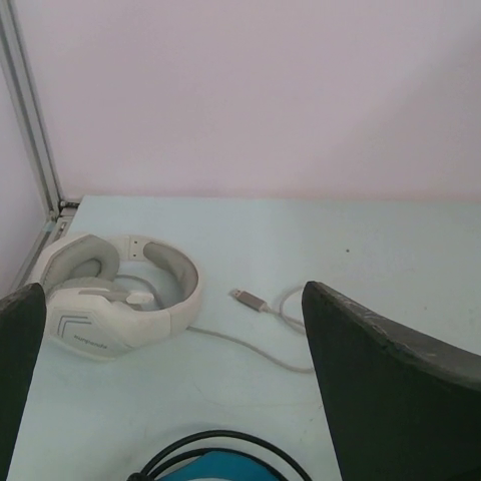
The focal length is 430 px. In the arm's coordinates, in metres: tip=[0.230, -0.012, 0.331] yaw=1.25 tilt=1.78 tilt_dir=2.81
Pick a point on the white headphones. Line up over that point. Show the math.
White headphones: pixel (97, 321)
Going straight down, the gripper lands: below the picture
Offset right in the picture ≈ -0.101 m
Offset up in the picture ≈ 0.205 m
Picture right, in the arm's axes = (cos(yaw), sin(yaw)) = (cos(1.25), sin(1.25)) = (0.315, 0.949)
Picture up, in the arm's axes = (-sin(yaw), cos(yaw)) = (-0.949, 0.315)
Move = offset right · picture right + offset up · picture up = -0.101 · (0.315, 0.949) + 0.205 · (-0.949, 0.315) = (-0.226, -0.031) m
Target = tip + move = (0.230, -0.012) + (-0.226, -0.031) = (0.004, -0.043) m
Length of the move = √((-0.226)² + (-0.031)²) = 0.228 m
Already lined up (within 0.02 m)? 0.228 ≥ 0.02, so no
